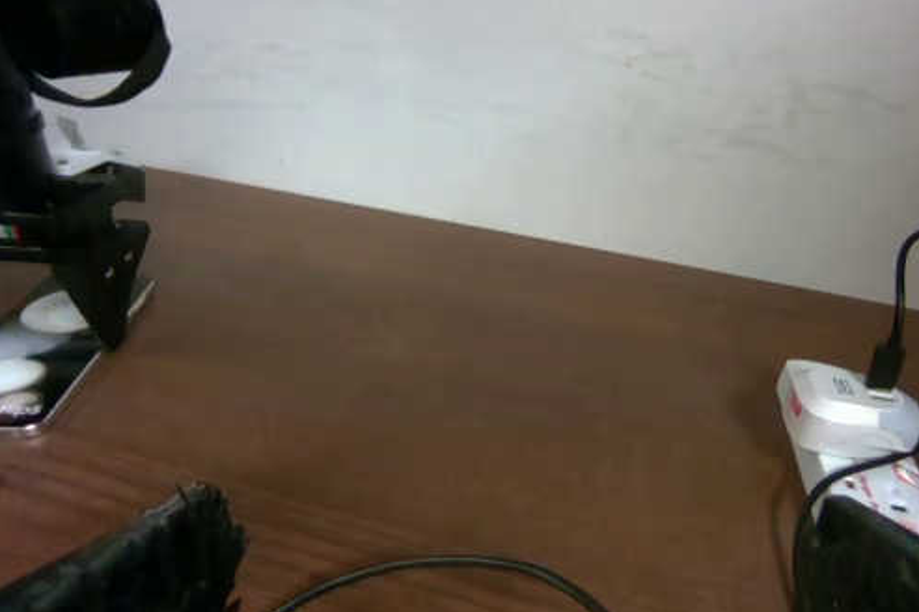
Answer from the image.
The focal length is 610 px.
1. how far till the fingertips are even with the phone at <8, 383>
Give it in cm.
21.4
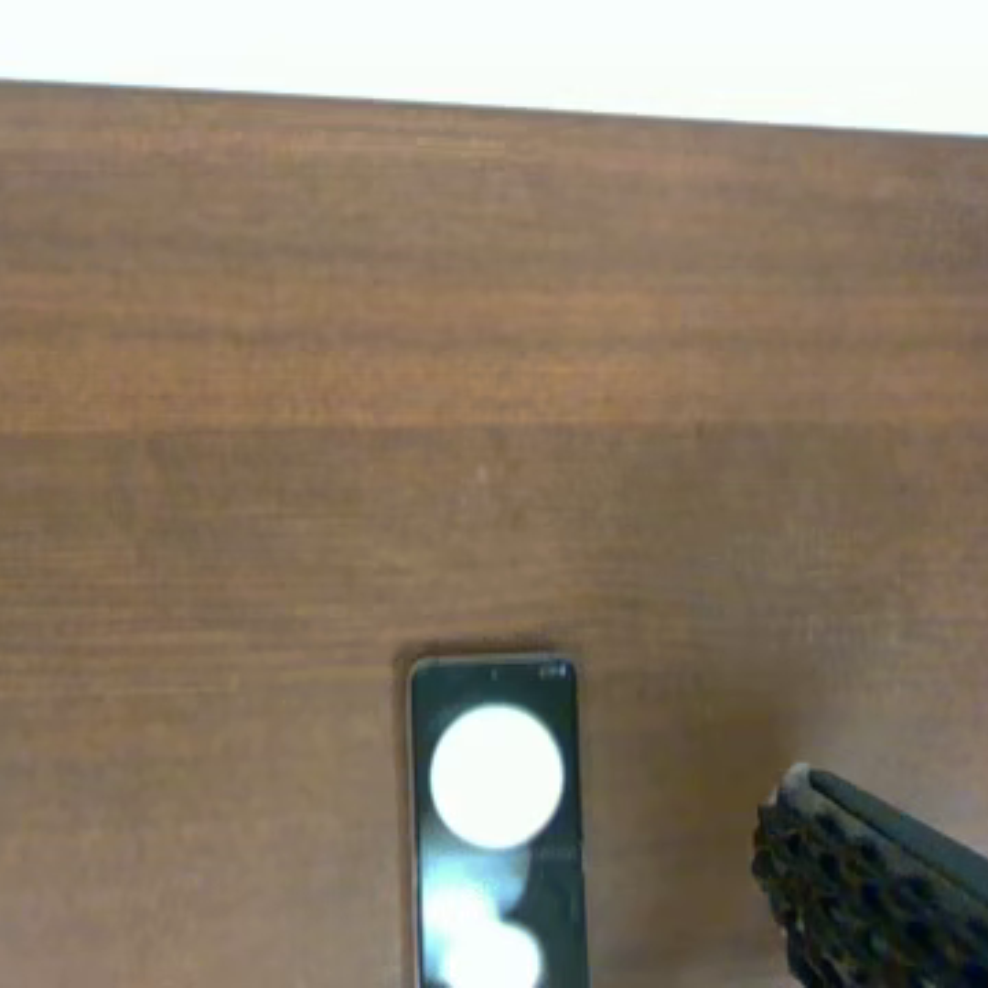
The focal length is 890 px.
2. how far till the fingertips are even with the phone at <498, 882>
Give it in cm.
18.3
